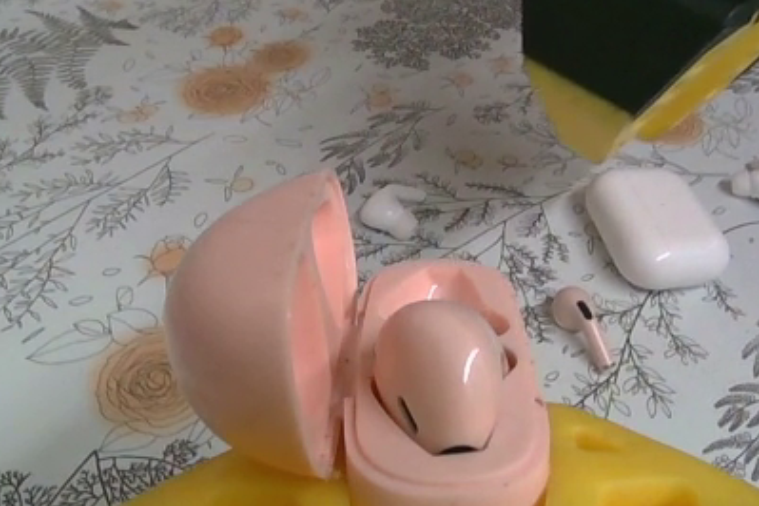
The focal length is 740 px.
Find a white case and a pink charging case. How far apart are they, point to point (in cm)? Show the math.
White case: pixel (657, 227), depth ~ 27.6 cm
Pink charging case: pixel (453, 478), depth ~ 6.4 cm
Offset across the image ~ 8.3 cm
Depth offset = 27.6 - 6.4 = 21.2 cm
Total distance = sqrt(offset across the image**2 + depth offset**2) = sqrt(8.3**2 + 21.2**2) = 22.8 cm
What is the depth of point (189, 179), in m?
0.315
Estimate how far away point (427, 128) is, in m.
0.355
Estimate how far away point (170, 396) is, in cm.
23.1
